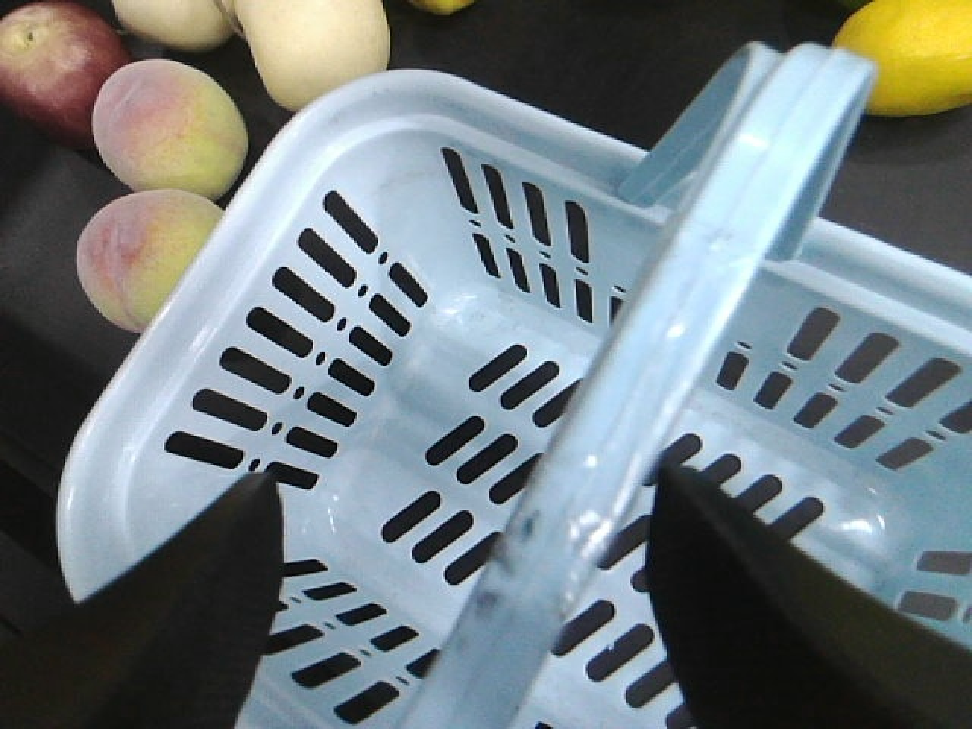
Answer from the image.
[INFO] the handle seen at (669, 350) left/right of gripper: Right
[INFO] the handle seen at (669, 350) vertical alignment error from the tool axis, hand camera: 31 mm up
